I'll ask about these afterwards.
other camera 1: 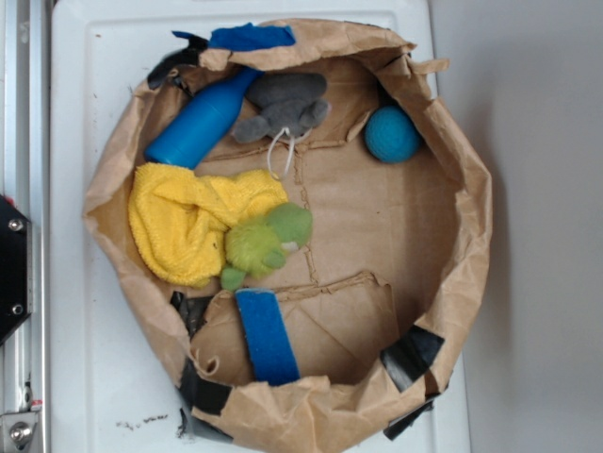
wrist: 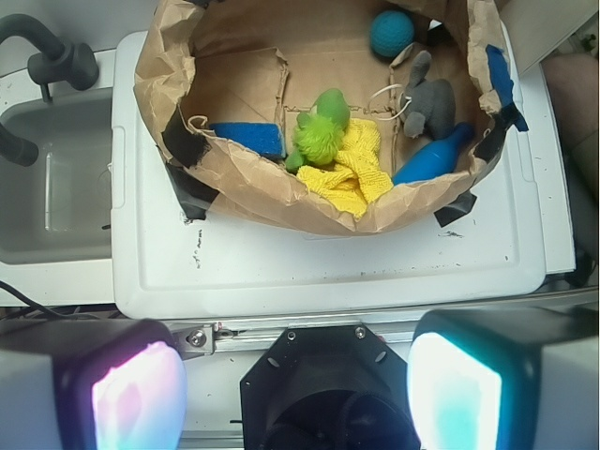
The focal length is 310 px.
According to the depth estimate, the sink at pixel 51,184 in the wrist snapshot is 38.3 cm from the camera.
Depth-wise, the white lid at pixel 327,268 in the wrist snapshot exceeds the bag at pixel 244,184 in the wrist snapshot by 11.4 cm.
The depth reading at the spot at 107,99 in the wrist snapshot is 33.0 cm.
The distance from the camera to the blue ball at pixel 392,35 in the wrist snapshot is 26.4 cm.
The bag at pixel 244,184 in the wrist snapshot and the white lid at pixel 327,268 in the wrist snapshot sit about 14.4 cm from each other.
